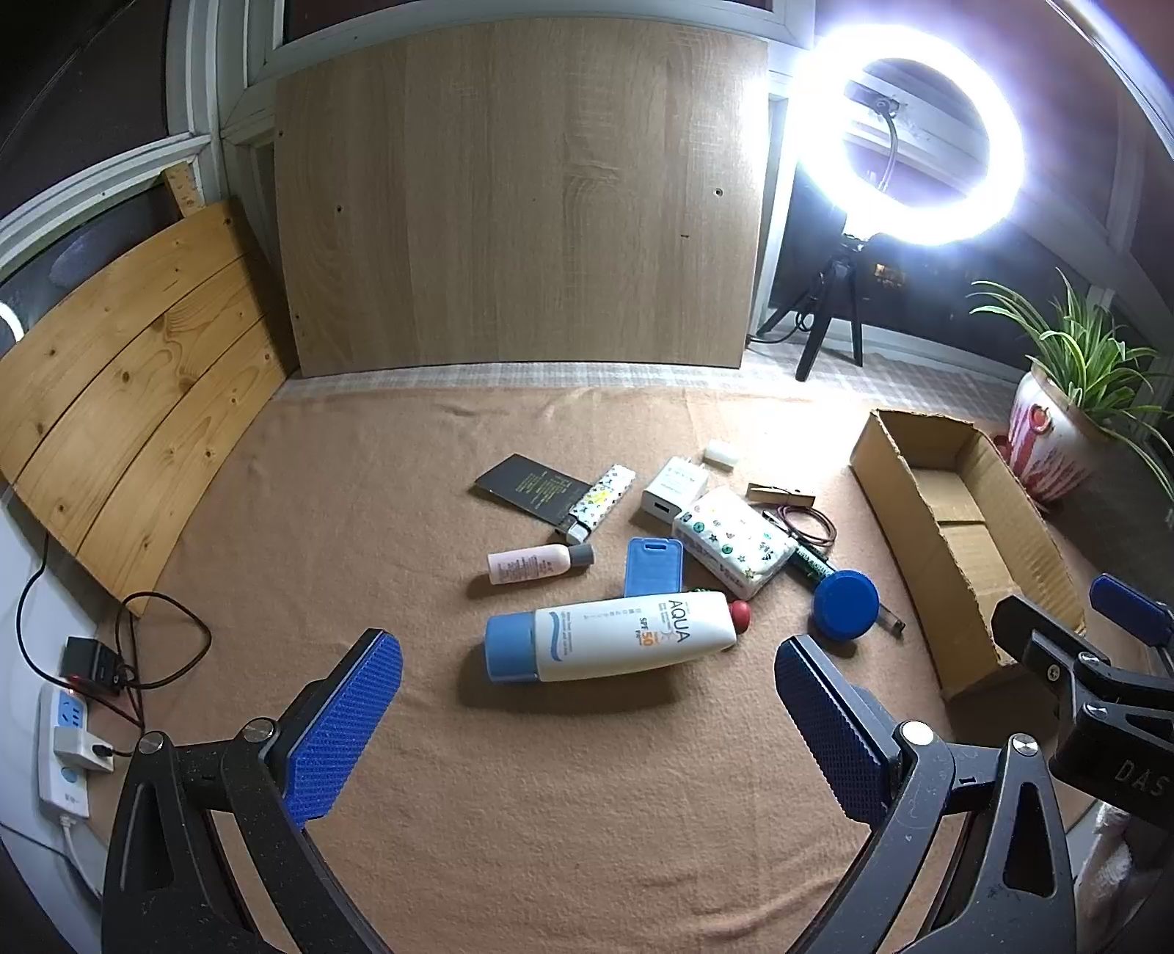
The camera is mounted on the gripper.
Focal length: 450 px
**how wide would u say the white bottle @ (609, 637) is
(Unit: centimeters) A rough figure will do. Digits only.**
4

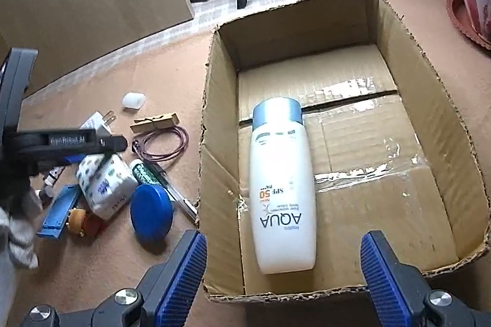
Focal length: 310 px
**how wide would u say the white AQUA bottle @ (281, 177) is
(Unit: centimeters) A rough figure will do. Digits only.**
5

